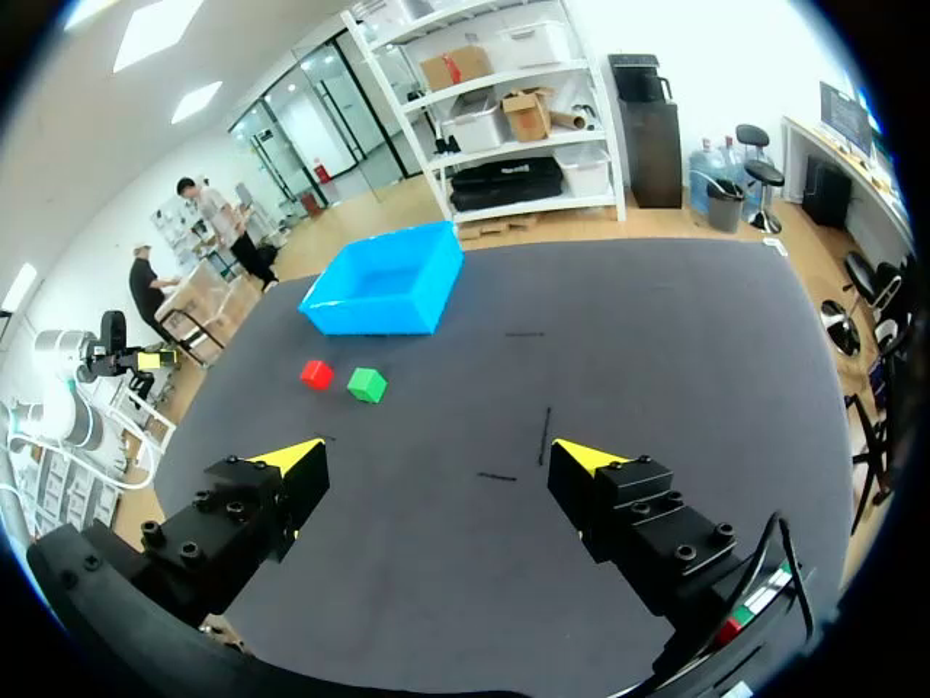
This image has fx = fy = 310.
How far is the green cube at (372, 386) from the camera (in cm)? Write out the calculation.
Actual size ~ 4.6 cm
Endpoints: (351, 377), (386, 392)
Apparent size = sqrt((386 - 351)**2 + (392 - 377)**2) = 38 px
Distance from the camera = focal length * actual size / apparent size = 310 * 4.6 / 38 = 37.5 cm
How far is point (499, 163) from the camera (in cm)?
179.4
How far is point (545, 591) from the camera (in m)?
0.169
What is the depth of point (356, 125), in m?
3.095
